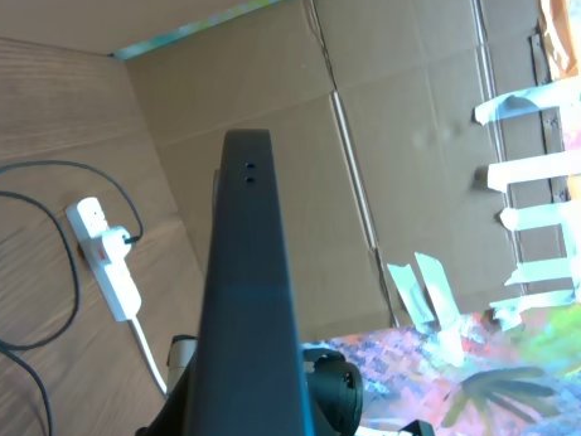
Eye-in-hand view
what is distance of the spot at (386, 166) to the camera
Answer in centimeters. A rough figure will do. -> The camera is 95 cm from the spot at (386, 166).
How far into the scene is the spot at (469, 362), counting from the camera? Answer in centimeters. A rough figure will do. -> About 107 cm.
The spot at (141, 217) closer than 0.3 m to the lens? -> Nope
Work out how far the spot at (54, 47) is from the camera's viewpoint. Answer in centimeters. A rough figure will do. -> 66 cm or so.
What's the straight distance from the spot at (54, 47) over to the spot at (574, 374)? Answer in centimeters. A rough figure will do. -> Somewhere around 135 cm.
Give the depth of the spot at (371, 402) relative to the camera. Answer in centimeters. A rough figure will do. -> It's 112 cm away.
